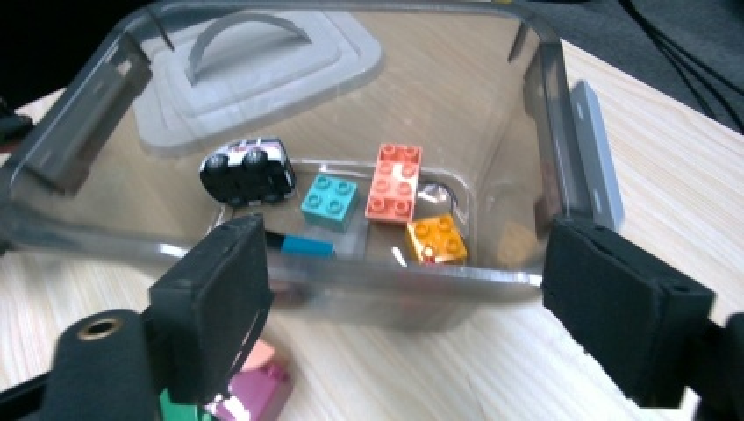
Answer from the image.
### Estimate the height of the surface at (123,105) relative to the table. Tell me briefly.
Its height is 10.5 cm.

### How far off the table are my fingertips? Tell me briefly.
The drop is 14.8 cm.

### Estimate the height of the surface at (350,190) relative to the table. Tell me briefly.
It's 2.6 cm up.

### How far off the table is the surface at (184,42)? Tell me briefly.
Its height is 10.8 cm.

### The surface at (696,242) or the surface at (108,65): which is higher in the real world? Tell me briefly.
It's the surface at (108,65).

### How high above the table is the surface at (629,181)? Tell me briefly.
It's 0.0 cm up.

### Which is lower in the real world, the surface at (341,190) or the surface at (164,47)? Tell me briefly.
It's the surface at (341,190).

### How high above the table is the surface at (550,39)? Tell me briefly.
Its height is 13.0 cm.

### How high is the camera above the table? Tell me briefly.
It's 24.8 cm up.

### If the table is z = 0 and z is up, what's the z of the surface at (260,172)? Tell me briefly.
It's 4.0 cm up.

